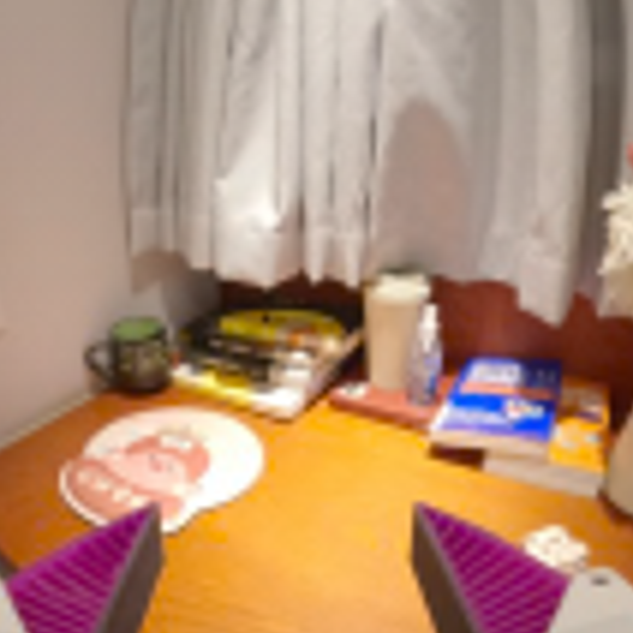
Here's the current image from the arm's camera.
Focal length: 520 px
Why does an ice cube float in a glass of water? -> Ice is less dense than liquid water.
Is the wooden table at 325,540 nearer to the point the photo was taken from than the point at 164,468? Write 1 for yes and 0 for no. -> 1
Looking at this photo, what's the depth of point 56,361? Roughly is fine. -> It's roughly 0.67 metres from the lens.
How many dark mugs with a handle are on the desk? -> One
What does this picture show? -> A gripper with purple ridged pads is over a wooden desk with books, a dark mug, a bottle and a pink-and-white mat, with pale curtains behind.
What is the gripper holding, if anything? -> Nothing
